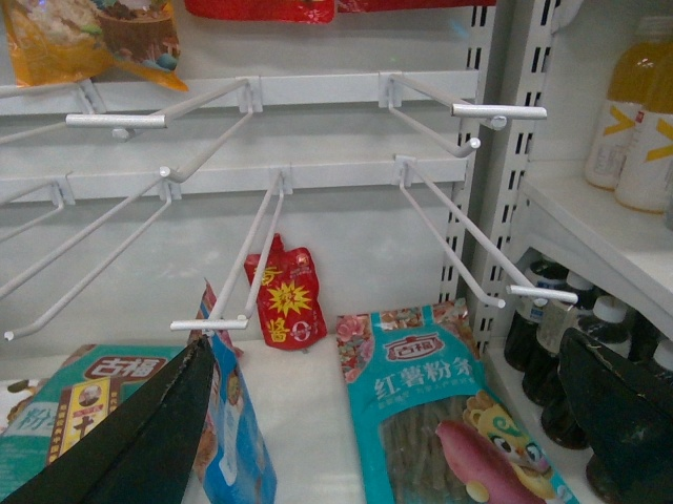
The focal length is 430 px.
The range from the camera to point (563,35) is 19 in.
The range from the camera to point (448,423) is 18 in.
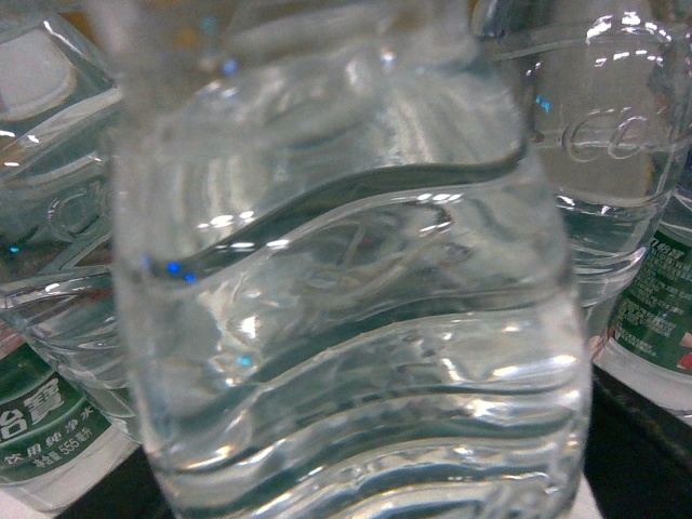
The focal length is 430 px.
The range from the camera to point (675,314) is 6 in.
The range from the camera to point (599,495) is 3 in.
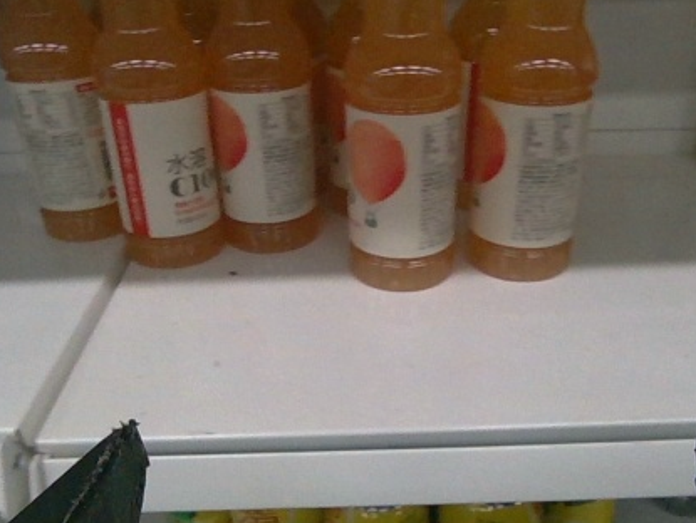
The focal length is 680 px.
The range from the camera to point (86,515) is 3 in.
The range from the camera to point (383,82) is 14 in.
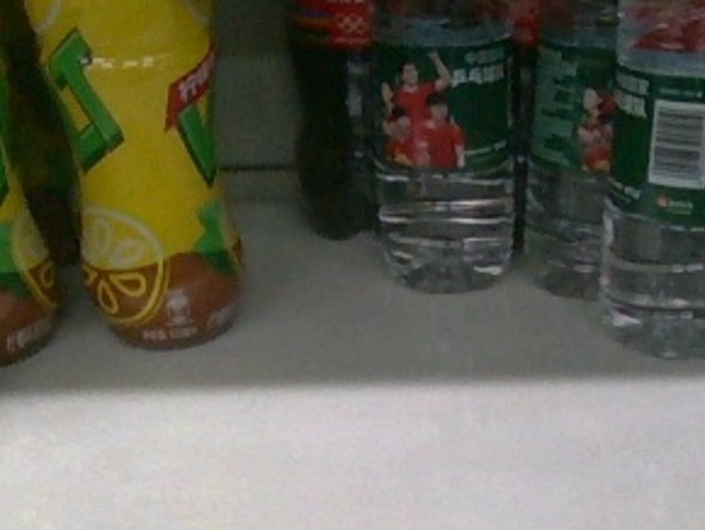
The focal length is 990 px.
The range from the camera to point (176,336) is 16 in.
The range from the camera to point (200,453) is 14 in.
